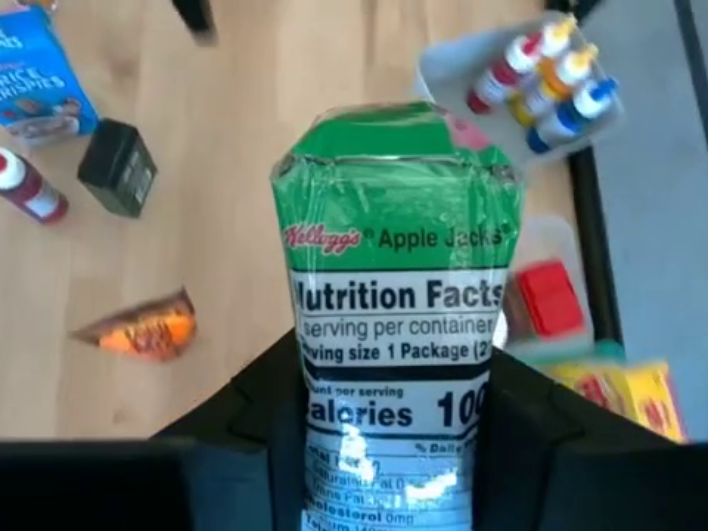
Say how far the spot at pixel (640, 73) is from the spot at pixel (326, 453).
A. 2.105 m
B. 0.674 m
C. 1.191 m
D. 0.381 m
A. 2.105 m
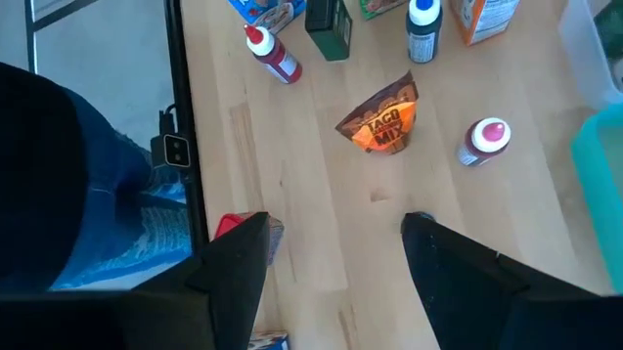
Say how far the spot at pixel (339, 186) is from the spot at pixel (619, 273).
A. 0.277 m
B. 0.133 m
A. 0.277 m
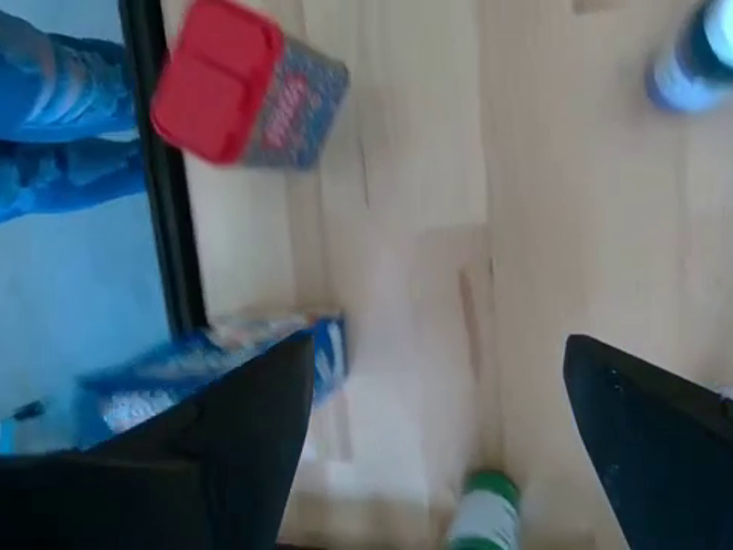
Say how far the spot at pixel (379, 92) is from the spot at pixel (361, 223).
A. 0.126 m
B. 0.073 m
B. 0.073 m
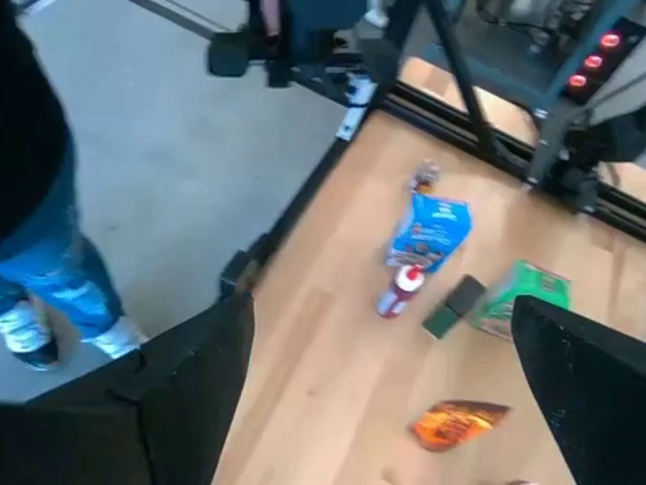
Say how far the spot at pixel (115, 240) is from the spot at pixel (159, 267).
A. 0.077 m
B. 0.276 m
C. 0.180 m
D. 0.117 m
C. 0.180 m
